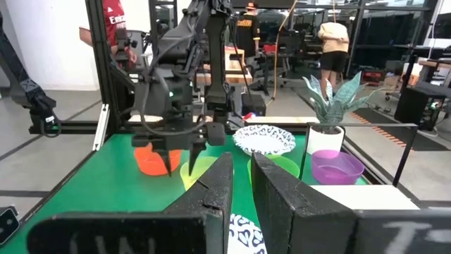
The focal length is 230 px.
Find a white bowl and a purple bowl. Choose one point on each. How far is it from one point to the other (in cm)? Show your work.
White bowl: pixel (265, 140), depth: about 65.9 cm
Purple bowl: pixel (337, 168), depth: about 56.7 cm
Offset in the image plane: about 17.5 cm
Depth offset = 65.9 - 56.7 = 9.2 cm
Straight-line distance = sqrt(offset in the image plane^2 + depth offset^2) = sqrt(17.5^2 + 9.2^2) = 19.8 cm
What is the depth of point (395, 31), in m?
3.29
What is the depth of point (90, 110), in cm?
272.4
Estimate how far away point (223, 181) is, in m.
0.08
